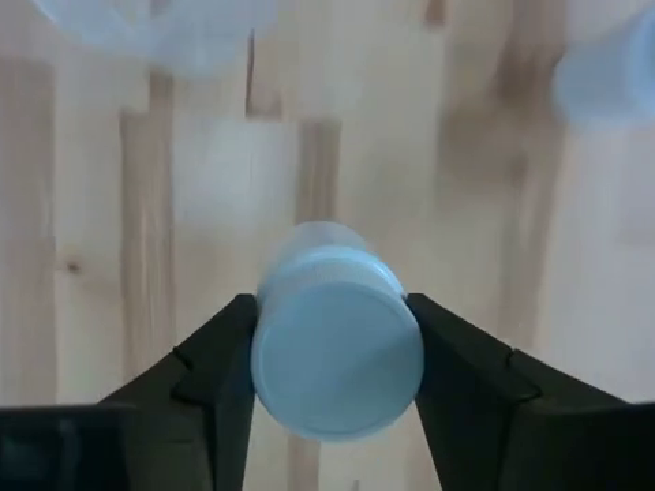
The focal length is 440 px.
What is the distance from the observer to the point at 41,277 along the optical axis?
0.659ft

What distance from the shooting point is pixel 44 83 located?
0.628 feet

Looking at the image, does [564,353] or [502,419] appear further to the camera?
[564,353]

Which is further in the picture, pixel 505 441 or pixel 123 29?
pixel 123 29

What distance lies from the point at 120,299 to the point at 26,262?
48 millimetres

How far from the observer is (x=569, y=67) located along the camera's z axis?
197 mm

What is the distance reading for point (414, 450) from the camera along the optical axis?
223 mm

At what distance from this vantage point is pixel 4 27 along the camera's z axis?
0.187m

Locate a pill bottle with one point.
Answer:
[339, 347]

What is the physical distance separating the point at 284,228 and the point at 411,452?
0.421ft

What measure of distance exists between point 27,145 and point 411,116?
17.7 cm

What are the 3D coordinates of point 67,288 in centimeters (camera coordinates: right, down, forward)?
(-12.4, 2.0, 20.2)

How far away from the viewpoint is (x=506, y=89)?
0.677ft

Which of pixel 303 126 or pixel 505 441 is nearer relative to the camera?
pixel 505 441

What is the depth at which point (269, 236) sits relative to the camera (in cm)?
20.6

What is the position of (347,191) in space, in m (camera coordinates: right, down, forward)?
(0.009, -0.025, 0.207)

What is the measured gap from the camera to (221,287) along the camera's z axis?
0.680 ft

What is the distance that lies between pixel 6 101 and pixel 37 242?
6.5 cm
